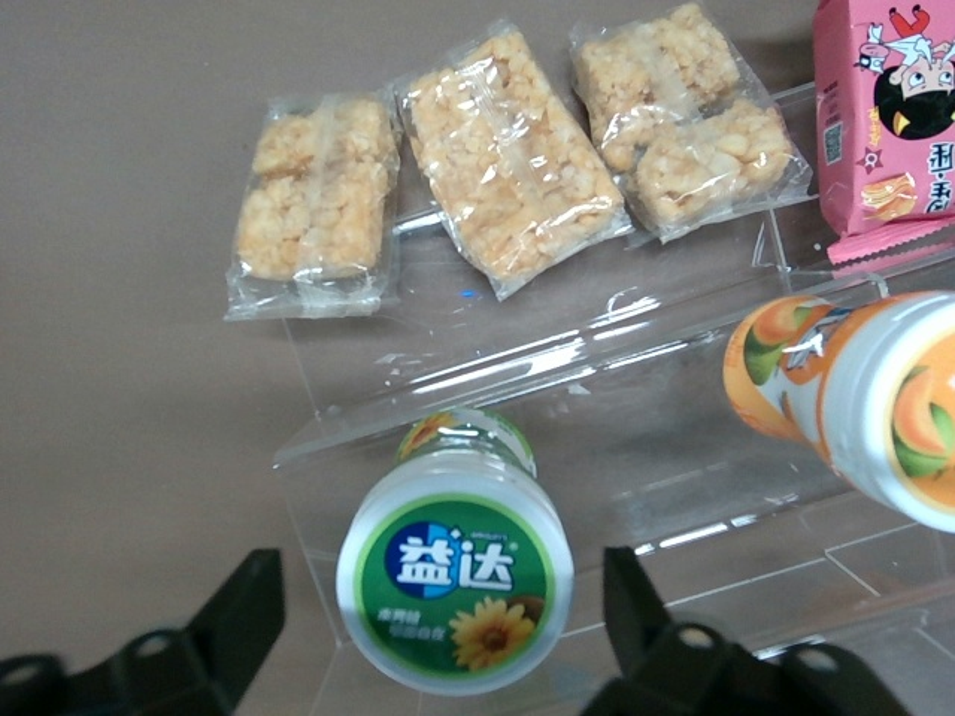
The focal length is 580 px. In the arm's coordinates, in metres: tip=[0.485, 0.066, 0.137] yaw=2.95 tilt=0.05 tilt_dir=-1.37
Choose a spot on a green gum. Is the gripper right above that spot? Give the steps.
Green gum: at (454, 567)
Where the gripper would land: (447, 556)
Gap right in the picture ≈ 0.004 m
Gap up in the picture ≈ 0.009 m
Picture right, in the arm's axes = (cos(yaw), sin(yaw)) = (cos(2.95), sin(2.95)) = (-0.982, 0.190)
Picture up, in the arm's axes = (-sin(yaw), cos(yaw)) = (-0.190, -0.982)
Move = gap right × picture right + gap up × picture up = 0.004 × (-0.982, 0.190) + 0.009 × (-0.190, -0.982) = (-0.006, -0.008) m
Goal = tip + move = (0.485, 0.066) + (-0.006, -0.008) = (0.479, 0.058) m
Distance to move = √((-0.006)² + (-0.008)²) = 0.010 m
Lined up (within 0.02 m)? 0.010 < 0.02, so yes
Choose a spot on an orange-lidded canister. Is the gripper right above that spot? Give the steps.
Orange-lidded canister: at (873, 402)
Where the gripper would land: (447, 556)
Gap right in the picture ≈ 0.098 m
Gap up in the picture ≈ 0.045 m
Picture right, in the arm's axes = (cos(yaw), sin(yaw)) = (cos(2.95), sin(2.95)) = (-0.982, 0.190)
Picture up, in the arm's axes = (-sin(yaw), cos(yaw)) = (-0.190, -0.982)
Move = gap right × picture right + gap up × picture up = 0.098 × (-0.982, 0.190) + 0.045 × (-0.190, -0.982) = (-0.105, -0.026) m
Goal = tip + move = (0.485, 0.066) + (-0.105, -0.026) = (0.380, 0.040) m
Distance to move = √((-0.105)² + (-0.026)²) = 0.108 m
Lined up (within 0.02 m)? 0.108 ≥ 0.02, so no
